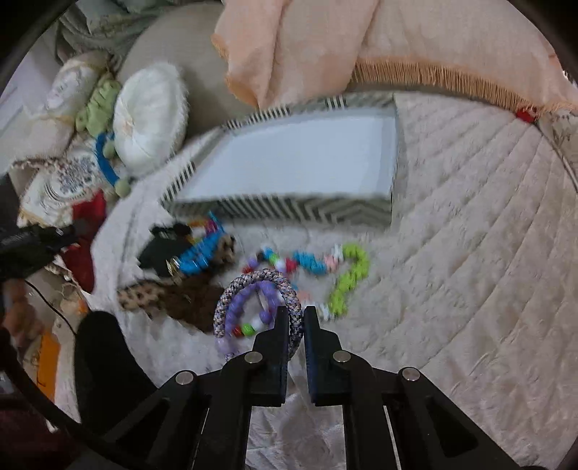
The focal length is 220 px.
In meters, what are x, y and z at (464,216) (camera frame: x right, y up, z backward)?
(0.156, 0.037, -0.153)

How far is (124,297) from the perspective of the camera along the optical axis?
17.7 cm

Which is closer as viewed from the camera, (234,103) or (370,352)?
(370,352)

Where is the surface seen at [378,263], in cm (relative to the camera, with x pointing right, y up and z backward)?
(6.9, -0.5, -16.5)

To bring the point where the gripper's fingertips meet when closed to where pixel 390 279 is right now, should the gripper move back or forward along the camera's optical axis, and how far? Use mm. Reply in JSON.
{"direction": "forward", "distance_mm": 25}

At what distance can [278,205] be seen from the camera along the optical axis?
8.04 inches

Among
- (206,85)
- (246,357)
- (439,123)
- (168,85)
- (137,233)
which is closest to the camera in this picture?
(246,357)

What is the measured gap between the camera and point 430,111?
0.247 meters

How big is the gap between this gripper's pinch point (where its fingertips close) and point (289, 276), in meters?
0.061

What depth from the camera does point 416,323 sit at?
0.130 metres

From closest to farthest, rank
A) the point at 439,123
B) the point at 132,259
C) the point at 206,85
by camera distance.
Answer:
the point at 439,123 < the point at 132,259 < the point at 206,85

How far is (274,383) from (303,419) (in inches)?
3.46

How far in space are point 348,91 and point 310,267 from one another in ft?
1.350

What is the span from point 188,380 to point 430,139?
1.079ft

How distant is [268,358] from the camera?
3.22 inches

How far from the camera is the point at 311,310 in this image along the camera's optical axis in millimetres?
116

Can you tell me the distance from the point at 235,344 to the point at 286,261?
8.0cm

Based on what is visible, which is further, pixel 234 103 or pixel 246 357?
pixel 234 103

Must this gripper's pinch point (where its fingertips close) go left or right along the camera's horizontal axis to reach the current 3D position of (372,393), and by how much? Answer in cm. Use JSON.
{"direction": "right", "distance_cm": 2.5}

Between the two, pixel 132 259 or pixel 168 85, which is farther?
pixel 168 85

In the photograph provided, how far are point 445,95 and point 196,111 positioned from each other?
0.676 m

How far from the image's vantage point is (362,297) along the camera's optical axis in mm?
155

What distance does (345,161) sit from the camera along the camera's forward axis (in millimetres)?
240

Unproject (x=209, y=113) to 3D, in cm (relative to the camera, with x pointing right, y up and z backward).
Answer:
(-25.1, 44.4, -55.4)

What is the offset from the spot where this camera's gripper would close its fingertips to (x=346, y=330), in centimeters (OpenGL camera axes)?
(3.8, -1.5, -1.6)

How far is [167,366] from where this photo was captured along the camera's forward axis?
0.630 ft

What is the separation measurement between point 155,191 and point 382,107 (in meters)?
0.504
